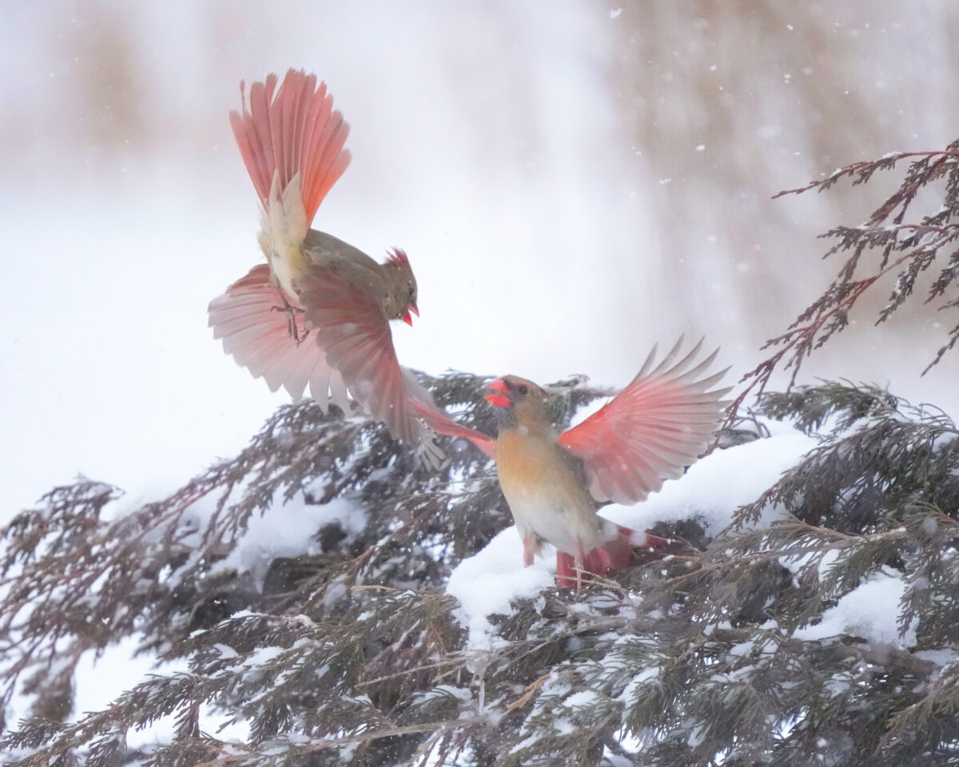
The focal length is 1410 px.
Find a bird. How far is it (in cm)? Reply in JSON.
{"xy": [315, 268], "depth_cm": 86.5}
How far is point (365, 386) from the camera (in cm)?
83.5
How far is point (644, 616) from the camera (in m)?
0.91
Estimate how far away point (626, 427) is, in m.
1.01
